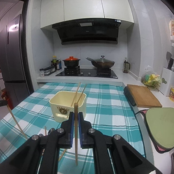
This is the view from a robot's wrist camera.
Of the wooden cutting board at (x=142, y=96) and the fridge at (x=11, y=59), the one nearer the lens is the wooden cutting board.
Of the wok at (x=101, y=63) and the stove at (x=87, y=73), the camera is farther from the stove.
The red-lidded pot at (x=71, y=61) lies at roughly 102 cm from the camera.
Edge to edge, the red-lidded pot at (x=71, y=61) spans 21 cm.
